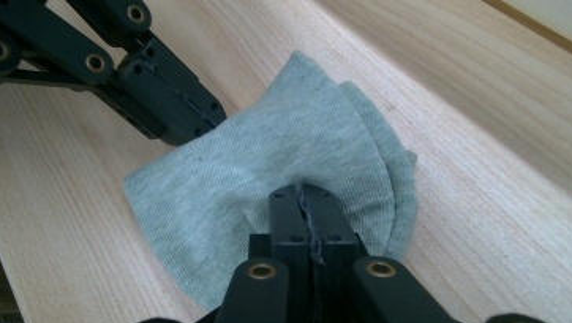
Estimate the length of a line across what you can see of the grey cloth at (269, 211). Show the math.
Physical size ≈ 7.5 cm
Endpoints: (177, 280), (388, 124)
Size in the image = sqrt((388 - 177)^2 + (280 - 124)^2) = 262 px
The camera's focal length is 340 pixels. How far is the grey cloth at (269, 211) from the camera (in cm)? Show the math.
Distance from the camera = focal length * physical size / size in the image = 340 * 7.5 / 262 = 9.7 cm
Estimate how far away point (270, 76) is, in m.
0.14
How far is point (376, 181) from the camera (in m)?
0.09
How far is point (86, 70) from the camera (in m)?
0.09
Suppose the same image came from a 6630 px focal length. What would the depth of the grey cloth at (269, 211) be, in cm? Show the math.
Distance from the camera = focal length * physical size / size in the image = 6630 * 7.5 / 262 = 189.8 cm
